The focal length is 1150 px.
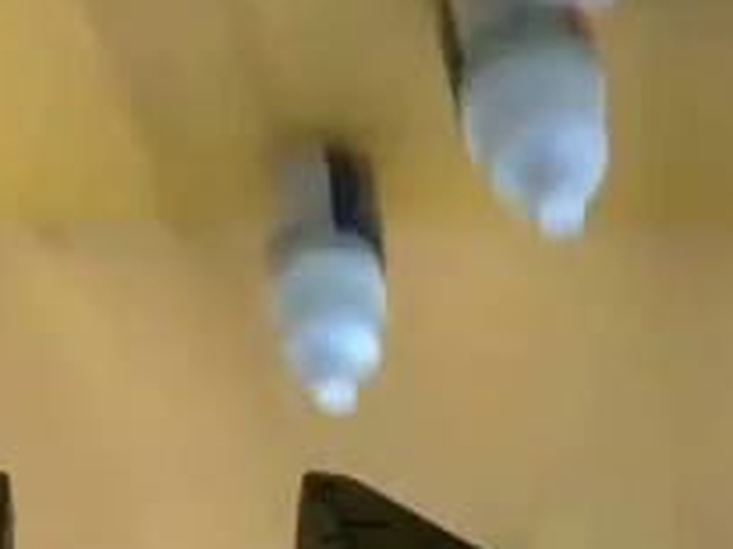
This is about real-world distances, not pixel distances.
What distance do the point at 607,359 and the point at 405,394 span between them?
0.126 feet

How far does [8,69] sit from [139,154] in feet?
0.09

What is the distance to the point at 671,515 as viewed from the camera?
27.5 cm

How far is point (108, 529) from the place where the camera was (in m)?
0.27

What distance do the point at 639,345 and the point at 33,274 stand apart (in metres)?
0.12

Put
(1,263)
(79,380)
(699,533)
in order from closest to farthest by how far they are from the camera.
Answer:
(1,263)
(79,380)
(699,533)

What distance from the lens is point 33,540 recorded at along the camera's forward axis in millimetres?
272

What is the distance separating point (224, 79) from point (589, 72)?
0.06 metres

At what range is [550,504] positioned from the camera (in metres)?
0.27

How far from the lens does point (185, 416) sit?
24.3 cm

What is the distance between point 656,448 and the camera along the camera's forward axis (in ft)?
0.85

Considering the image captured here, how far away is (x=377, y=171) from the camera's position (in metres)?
0.20

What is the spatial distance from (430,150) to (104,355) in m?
0.08

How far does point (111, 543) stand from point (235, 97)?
13.2cm

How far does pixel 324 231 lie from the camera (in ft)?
0.60

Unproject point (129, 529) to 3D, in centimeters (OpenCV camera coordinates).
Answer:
(-5.6, 6.1, 27.0)

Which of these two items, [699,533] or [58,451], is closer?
[58,451]

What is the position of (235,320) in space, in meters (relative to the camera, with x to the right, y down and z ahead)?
(-0.026, 0.009, 0.225)

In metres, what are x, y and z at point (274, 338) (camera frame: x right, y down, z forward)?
(-0.018, 0.012, 0.229)

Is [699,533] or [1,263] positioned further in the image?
[699,533]

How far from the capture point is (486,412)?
248mm

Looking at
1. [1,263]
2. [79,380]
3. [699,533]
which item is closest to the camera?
[1,263]
